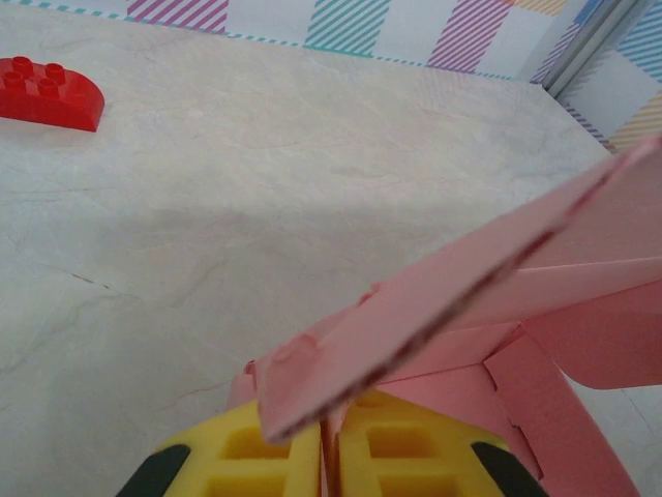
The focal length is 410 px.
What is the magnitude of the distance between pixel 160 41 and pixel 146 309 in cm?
25.2

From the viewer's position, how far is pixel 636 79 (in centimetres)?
54.3

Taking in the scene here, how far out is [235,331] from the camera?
198 mm

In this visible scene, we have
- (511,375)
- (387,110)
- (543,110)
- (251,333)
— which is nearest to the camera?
(251,333)

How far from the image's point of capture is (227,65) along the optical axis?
1.131ft

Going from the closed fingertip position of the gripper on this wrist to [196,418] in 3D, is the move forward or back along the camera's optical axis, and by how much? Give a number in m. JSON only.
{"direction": "forward", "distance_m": 0.076}

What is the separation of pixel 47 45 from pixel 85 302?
0.708 feet

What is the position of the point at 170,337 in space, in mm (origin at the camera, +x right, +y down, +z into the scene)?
(-71, 40, 186)

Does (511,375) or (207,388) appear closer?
(207,388)

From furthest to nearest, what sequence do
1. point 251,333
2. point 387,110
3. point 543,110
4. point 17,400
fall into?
point 543,110 → point 387,110 → point 251,333 → point 17,400

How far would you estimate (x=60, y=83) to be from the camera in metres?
0.238

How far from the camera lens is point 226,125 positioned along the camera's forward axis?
295 millimetres

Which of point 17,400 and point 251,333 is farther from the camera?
point 251,333

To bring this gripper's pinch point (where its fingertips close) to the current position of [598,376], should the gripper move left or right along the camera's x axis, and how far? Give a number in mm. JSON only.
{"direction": "right", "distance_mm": 124}

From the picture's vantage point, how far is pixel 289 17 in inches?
15.96

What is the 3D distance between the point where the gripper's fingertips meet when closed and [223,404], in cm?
9.9

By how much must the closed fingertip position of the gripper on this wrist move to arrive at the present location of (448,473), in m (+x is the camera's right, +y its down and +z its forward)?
(0.017, -0.004, -0.036)

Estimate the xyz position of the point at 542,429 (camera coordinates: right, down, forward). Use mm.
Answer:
(118, 97, 217)

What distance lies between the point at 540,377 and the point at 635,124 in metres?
0.509

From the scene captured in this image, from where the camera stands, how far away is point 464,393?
22.6 centimetres

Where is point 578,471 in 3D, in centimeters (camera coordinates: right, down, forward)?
(12.5, 10.9, 19.8)

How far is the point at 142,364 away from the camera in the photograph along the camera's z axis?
174 millimetres

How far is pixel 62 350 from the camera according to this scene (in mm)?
167

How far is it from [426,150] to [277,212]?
0.580 ft

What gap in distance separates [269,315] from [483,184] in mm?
247

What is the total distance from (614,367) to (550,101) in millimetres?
509

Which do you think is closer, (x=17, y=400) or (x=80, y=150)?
(x=17, y=400)
